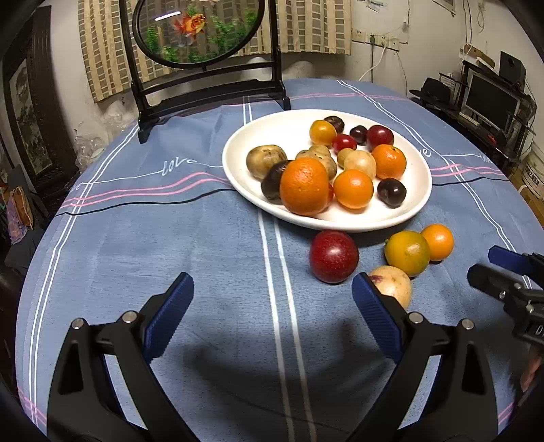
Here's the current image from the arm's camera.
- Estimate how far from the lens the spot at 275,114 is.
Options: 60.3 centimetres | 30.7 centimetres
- 30.7 centimetres
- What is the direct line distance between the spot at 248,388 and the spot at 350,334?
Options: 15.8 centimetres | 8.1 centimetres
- 8.1 centimetres
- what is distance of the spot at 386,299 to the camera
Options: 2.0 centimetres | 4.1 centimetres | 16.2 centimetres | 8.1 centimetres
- 8.1 centimetres
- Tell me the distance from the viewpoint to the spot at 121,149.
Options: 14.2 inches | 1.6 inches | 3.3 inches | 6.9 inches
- 14.2 inches
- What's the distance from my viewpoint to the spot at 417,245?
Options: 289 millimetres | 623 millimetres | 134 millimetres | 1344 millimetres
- 134 millimetres
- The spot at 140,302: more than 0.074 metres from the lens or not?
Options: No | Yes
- Yes
